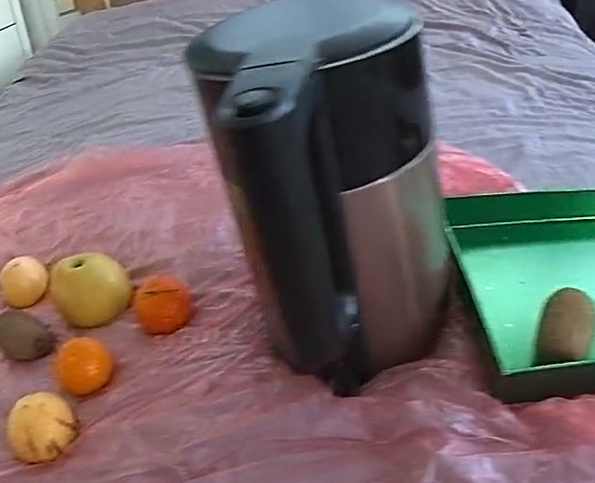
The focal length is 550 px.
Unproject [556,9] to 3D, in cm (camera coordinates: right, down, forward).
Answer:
(69.2, -68.1, 132.7)

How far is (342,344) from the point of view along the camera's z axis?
281 mm

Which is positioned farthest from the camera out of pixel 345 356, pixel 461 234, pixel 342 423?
pixel 461 234

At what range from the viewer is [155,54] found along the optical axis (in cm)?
132.3

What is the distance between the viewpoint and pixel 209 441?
32.3 cm

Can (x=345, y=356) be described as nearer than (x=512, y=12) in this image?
Yes

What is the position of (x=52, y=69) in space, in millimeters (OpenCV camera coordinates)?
(-658, -495, 1359)

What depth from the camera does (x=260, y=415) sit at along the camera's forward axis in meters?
0.334

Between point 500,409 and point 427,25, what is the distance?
1.097m

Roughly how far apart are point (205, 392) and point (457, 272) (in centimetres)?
20.1

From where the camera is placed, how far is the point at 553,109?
72.9 centimetres

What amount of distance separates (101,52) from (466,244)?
1264 millimetres

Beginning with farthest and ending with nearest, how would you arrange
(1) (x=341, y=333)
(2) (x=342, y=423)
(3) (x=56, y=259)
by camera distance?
(3) (x=56, y=259) → (2) (x=342, y=423) → (1) (x=341, y=333)

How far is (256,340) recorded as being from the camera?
1.377 ft

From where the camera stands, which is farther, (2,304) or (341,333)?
(2,304)

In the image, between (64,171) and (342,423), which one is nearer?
(342,423)

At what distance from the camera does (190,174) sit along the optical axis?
62.7 centimetres

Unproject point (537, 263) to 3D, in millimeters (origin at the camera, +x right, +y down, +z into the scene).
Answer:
(199, 12, 431)

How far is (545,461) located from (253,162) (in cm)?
21.8

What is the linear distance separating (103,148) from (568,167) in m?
0.579

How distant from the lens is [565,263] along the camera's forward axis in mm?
426

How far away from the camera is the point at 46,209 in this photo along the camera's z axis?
62.6 cm

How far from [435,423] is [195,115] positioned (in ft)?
2.176
